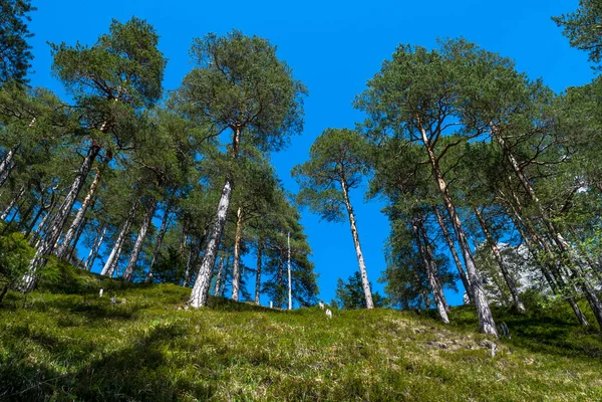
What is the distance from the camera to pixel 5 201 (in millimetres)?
31750

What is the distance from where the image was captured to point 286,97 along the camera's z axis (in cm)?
1686

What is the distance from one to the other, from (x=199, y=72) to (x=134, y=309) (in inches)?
515

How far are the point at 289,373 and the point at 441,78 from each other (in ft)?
51.1

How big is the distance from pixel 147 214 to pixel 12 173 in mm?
15482

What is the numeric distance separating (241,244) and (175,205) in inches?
342

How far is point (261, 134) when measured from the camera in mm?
18812

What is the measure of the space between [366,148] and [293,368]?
1754 centimetres

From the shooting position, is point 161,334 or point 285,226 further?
point 285,226

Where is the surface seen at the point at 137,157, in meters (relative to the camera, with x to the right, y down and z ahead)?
(-9.02, -2.42, 16.47)

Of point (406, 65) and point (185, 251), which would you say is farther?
point (185, 251)

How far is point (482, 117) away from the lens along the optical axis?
15641mm

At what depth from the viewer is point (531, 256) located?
779 inches

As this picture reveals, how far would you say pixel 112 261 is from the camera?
2162cm

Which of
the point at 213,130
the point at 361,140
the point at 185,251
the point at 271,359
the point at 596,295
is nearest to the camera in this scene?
the point at 271,359

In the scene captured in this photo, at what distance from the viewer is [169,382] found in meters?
4.56

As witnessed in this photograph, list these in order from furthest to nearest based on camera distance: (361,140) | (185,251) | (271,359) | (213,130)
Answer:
(185,251)
(361,140)
(213,130)
(271,359)

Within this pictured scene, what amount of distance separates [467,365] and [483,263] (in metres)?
19.0

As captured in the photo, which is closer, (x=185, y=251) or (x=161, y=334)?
(x=161, y=334)

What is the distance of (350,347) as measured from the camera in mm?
7895

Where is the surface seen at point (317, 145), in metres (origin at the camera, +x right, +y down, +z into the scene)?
(1.29, -4.34, 23.17)

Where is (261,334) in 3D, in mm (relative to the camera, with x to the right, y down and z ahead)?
(-1107, 3713, 8312)

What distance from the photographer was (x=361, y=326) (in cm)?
1170
